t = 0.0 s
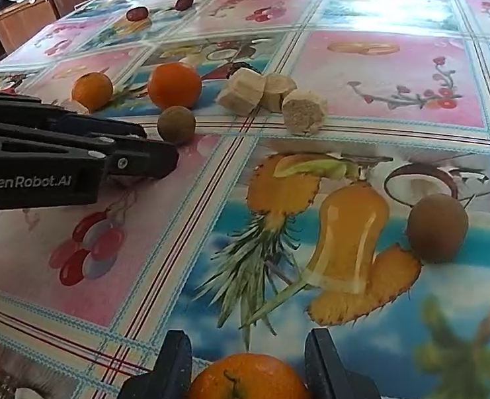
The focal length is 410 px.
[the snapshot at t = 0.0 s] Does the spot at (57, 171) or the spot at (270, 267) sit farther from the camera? the spot at (270, 267)
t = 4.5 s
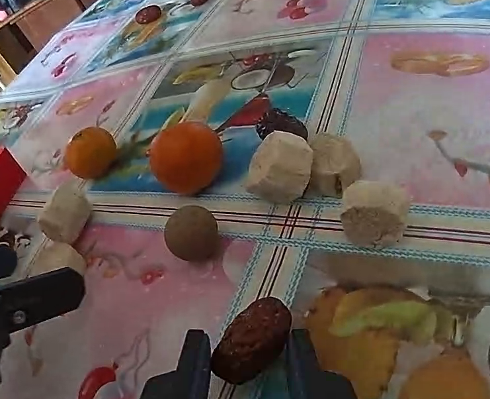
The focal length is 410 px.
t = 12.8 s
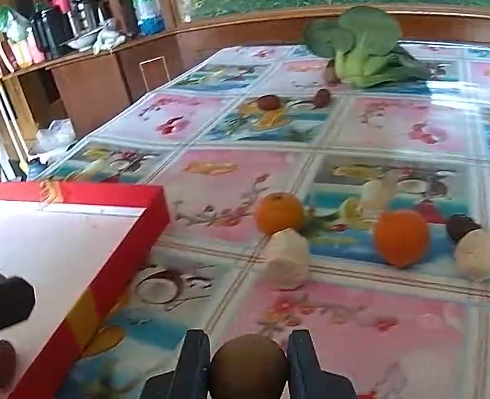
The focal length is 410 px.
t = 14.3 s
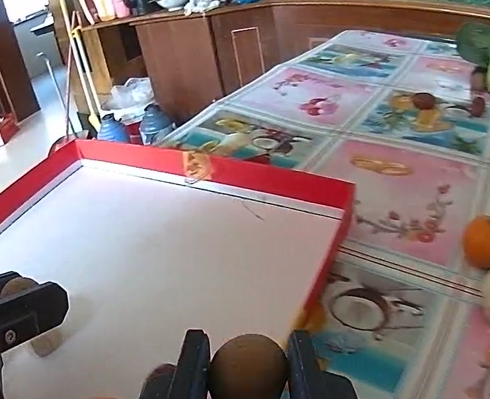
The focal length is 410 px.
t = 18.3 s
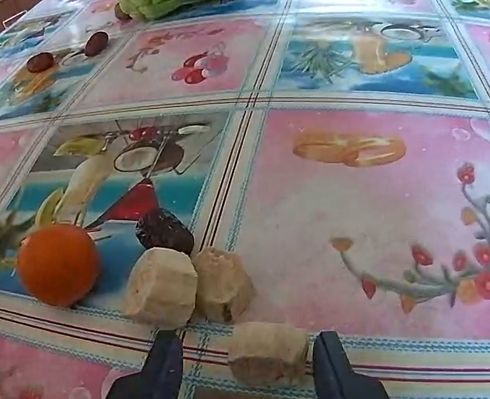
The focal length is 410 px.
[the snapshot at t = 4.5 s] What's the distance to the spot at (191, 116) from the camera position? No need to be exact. 238 mm
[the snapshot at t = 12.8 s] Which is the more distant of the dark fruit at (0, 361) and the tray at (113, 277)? the tray
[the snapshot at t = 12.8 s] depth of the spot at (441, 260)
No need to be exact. 221 mm
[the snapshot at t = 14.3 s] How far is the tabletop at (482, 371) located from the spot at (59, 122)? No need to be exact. 3206 mm
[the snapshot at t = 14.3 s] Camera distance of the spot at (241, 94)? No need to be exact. 466 mm
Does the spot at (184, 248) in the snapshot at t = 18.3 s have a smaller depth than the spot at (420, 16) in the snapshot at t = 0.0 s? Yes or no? yes
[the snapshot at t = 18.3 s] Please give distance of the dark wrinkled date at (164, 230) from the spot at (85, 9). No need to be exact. 456 mm
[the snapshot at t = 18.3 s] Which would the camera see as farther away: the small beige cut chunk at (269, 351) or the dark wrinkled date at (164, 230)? the dark wrinkled date
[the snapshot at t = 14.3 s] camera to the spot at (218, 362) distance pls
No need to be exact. 107 mm
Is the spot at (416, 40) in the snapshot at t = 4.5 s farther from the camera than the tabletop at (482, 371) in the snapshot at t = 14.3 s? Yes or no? yes
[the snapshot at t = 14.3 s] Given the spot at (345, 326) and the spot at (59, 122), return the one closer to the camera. the spot at (345, 326)
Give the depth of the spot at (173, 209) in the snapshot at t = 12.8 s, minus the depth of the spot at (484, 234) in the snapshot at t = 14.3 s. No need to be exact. 120 mm
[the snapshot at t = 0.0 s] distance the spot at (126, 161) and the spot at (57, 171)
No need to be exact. 52 mm
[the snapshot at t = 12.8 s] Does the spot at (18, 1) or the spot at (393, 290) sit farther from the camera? the spot at (18, 1)
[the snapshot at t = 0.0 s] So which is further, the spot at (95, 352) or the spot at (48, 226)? the spot at (48, 226)
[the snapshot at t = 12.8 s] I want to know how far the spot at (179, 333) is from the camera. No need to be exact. 213 mm
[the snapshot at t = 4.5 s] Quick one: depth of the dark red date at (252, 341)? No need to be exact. 111 mm
